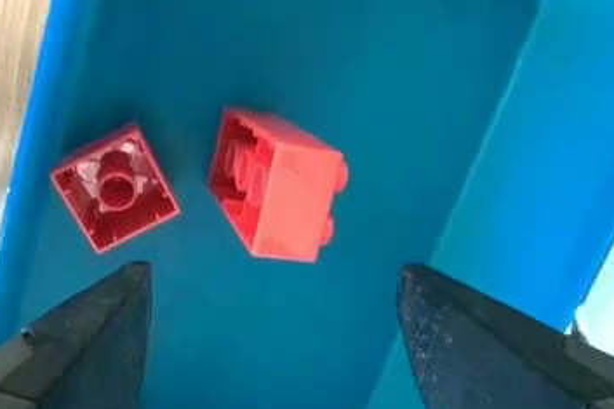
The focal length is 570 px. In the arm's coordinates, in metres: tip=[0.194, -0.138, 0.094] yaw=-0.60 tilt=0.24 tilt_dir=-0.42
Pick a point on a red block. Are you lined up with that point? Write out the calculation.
Red block: pixel (108, 180)
Where the gripper would land: (192, 158)
Gap right in the image ≈ -0.031 m
Gap up in the image ≈ -0.001 m
Image right, in the arm's axes = (cos(yaw), sin(yaw)) = (cos(-0.60), sin(-0.60)) = (0.825, -0.565)
Image up, in the arm's axes = (-sin(yaw), cos(yaw)) = (0.565, 0.825)
Move = gap right * image right + gap up * image up = -0.031 * (0.825, -0.565) + (-0.001) * (0.565, 0.825) = (-0.026, 0.017) m
Goal = tip + move = (0.194, -0.138) + (-0.026, 0.017) = (0.168, -0.121) m
Length of the move = sqrt((-0.026)^2 + 0.017^2) = 0.031 m
Lined up (within 0.02 m)? 0.031 >= 0.02, so no
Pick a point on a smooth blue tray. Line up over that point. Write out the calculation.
Smooth blue tray: pixel (467, 20)
Where the gripper would land: (192, 158)
Gap right in the image ≈ 0.110 m
Gap up in the image ≈ 0.050 m
Image right, in the arm's axes = (cos(yaw), sin(yaw)) = (cos(-0.60), sin(-0.60)) = (0.825, -0.565)
Image up, in the arm's axes = (-sin(yaw), cos(yaw)) = (0.565, 0.825)
Move = gap right * image right + gap up * image up = 0.110 * (0.825, -0.565) + 0.050 * (0.565, 0.825) = (0.119, -0.021) m
Goal = tip + move = (0.194, -0.138) + (0.119, -0.021) = (0.313, -0.159) m
Length of the move = sqrt(0.119^2 + (-0.021)^2) = 0.121 m
Lined up already (within 0.02 m)? 0.121 >= 0.02, so no
